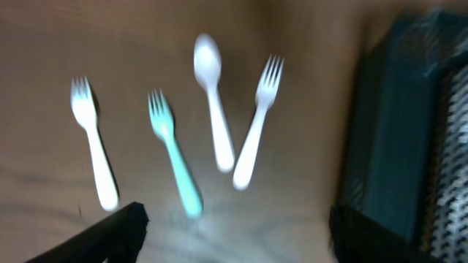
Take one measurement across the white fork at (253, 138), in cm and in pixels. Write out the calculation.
Physical size ≈ 17.6 cm
Edges: (239, 189), (276, 57)
Size in pixels = sqrt((276 - 239)^2 + (189 - 57)^2) = 137 px
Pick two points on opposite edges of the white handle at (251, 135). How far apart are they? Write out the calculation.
Physical size ≈ 10.9 cm
Edges: (239, 189), (258, 106)
Size in pixels = sqrt((258 - 239)^2 + (189 - 106)^2) = 85 px
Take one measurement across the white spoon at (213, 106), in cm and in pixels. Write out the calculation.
Physical size ≈ 17.8 cm
Edges: (203, 33), (222, 171)
Size in pixels = sqrt((222 - 203)^2 + (171 - 33)^2) = 139 px
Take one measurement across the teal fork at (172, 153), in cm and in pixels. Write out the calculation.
Physical size ≈ 16.8 cm
Edges: (152, 92), (194, 217)
Size in pixels = sqrt((194 - 152)^2 + (217 - 92)^2) = 132 px
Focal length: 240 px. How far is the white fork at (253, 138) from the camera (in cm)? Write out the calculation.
Distance from the camera = focal length * physical size / size in pixels = 240 * 17.6 / 137 = 30.8 cm
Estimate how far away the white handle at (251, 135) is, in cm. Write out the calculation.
Distance from the camera = focal length * physical size / size in pixels = 240 * 10.9 / 85 = 30.8 cm
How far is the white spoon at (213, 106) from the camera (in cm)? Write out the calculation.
Distance from the camera = focal length * physical size / size in pixels = 240 * 17.8 / 139 = 30.7 cm
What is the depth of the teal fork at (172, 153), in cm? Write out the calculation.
Distance from the camera = focal length * physical size / size in pixels = 240 * 16.8 / 132 = 30.5 cm
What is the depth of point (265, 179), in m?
0.305
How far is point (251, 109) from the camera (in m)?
0.305
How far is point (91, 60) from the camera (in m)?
0.301
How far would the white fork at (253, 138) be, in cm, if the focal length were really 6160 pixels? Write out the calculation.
Distance from the camera = focal length * physical size / size in pixels = 6160 * 17.6 / 137 = 791.4 cm
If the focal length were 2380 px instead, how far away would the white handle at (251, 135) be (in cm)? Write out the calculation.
Distance from the camera = focal length * physical size / size in pixels = 2380 * 10.9 / 85 = 305.2 cm
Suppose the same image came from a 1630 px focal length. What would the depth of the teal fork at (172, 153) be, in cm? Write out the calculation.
Distance from the camera = focal length * physical size / size in pixels = 1630 * 16.8 / 132 = 207.5 cm
